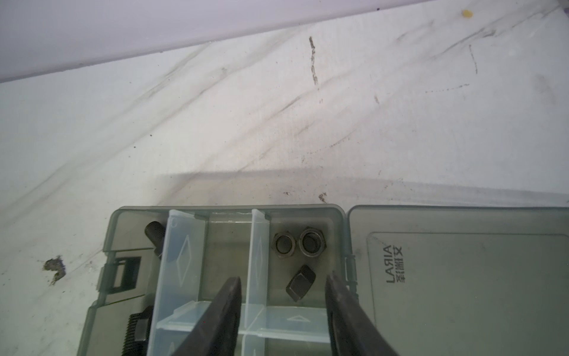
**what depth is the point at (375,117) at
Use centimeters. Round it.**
Roughly 22 cm from the viewpoint.

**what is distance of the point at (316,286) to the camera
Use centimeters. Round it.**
I'd say 17 cm.

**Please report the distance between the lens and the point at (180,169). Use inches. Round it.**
Roughly 9 in.

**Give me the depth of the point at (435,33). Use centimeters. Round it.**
The depth is 23 cm.

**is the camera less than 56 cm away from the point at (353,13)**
Yes

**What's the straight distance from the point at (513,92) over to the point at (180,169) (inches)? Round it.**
14 in or so.

